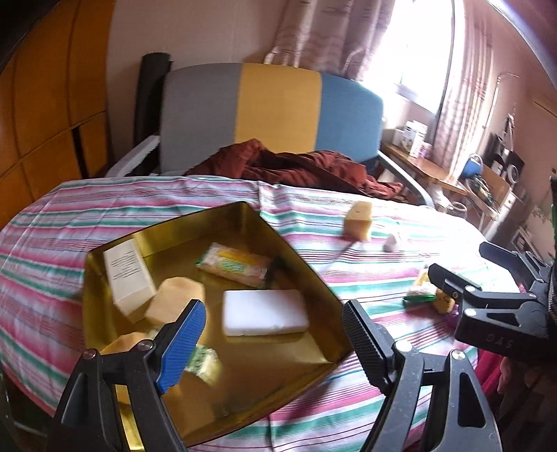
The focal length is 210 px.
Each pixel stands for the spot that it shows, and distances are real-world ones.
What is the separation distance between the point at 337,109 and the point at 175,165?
2.712ft

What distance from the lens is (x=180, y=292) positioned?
0.221 metres

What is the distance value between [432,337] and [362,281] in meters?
0.156

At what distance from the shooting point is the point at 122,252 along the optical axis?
23.0 cm

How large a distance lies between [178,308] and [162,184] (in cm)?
36.4

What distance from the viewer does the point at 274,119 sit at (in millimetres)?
849

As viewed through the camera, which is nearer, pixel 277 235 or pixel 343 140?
pixel 277 235

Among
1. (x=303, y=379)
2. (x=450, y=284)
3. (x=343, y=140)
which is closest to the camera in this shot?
(x=450, y=284)

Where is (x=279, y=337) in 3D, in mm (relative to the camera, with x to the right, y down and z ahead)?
(7, 110, 233)

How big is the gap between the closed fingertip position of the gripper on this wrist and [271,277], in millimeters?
158

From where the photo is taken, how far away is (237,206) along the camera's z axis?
33.5cm

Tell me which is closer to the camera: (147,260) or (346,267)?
(147,260)

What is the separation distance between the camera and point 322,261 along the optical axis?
33.3 cm

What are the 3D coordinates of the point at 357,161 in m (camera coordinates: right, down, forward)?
(0.432, -0.420, 0.988)

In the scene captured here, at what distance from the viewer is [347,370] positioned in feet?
0.664

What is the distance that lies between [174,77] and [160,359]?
43.81 inches

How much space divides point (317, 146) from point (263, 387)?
0.987 metres

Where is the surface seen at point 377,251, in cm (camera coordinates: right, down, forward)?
(19.9, 1.7, 37.8)

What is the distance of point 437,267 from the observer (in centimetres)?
12.4

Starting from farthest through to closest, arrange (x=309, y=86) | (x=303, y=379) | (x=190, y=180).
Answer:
(x=309, y=86), (x=190, y=180), (x=303, y=379)

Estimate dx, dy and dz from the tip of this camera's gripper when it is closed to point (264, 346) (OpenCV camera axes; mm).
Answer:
(-10, 82, 92)

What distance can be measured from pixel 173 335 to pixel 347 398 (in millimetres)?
204

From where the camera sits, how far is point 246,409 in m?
0.166

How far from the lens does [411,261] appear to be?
0.373 metres

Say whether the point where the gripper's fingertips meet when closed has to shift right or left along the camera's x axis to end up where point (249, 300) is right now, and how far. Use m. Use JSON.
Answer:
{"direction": "left", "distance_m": 0.028}

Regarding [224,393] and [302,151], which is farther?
[302,151]

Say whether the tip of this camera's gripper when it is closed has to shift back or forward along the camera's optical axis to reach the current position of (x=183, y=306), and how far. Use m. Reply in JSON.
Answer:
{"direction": "forward", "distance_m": 0.078}
